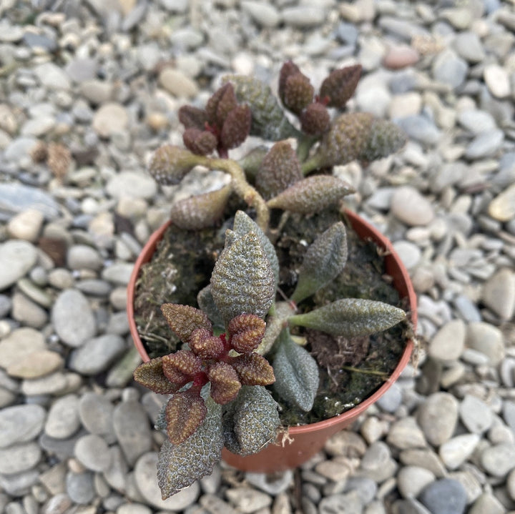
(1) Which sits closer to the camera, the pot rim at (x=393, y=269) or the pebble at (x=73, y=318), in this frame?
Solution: pot rim
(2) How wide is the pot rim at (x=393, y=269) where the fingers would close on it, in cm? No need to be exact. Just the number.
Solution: 9
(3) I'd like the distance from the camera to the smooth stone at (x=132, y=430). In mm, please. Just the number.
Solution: 257
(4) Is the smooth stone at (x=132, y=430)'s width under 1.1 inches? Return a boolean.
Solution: true
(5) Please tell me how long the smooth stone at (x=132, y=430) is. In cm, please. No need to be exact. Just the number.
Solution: 2
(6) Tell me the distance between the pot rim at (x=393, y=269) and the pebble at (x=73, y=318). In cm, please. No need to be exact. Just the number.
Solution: 12
